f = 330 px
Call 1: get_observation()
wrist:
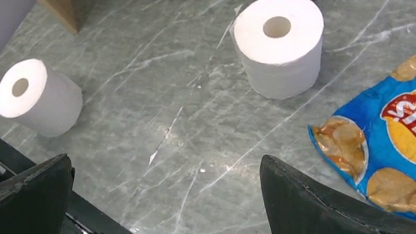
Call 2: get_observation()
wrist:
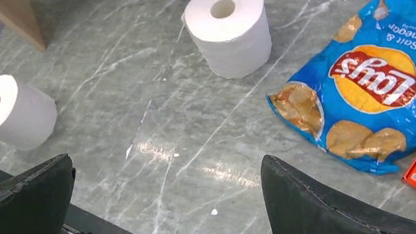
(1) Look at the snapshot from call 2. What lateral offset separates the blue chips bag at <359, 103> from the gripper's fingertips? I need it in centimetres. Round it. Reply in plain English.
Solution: The horizontal offset in the image from the tool tip to the blue chips bag at <359, 103> is 24 centimeters right.
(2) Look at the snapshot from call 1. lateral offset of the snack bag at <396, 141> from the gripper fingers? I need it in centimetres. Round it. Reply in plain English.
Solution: The left/right displacement of the snack bag at <396, 141> relative to the tool tip is 27 centimeters right.
